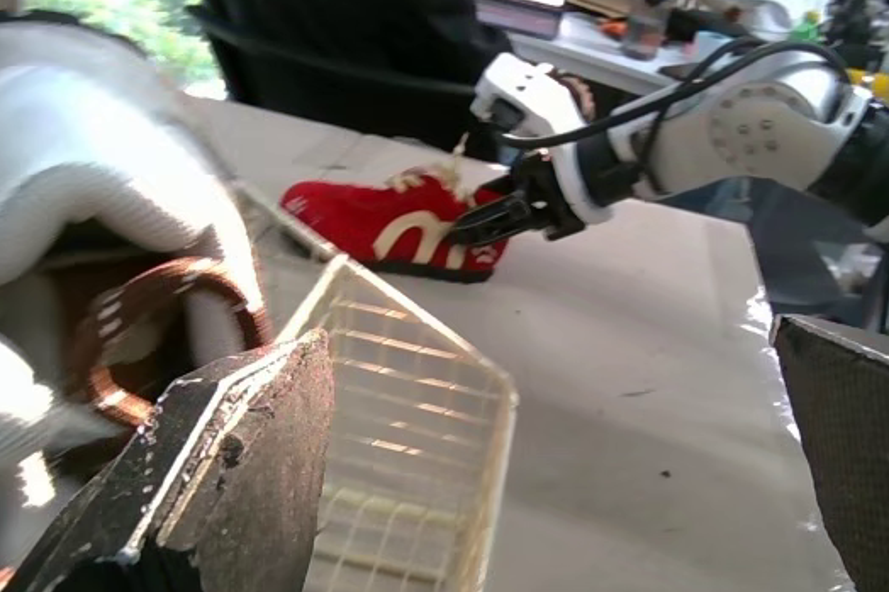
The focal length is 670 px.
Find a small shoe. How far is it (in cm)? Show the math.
Pixel: (392, 226)
Endpoints: (387, 272), (401, 173)
Size in pixels = √((401 − 387)² + (272 − 173)²) = 100 px
True size ≈ 6.6 cm
Distance = focal length × true size ÷ size in pixels = 670 × 6.6 ÷ 100 = 44.2 cm
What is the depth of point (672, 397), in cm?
40.6
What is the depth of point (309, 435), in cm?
8.7
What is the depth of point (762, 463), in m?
0.370
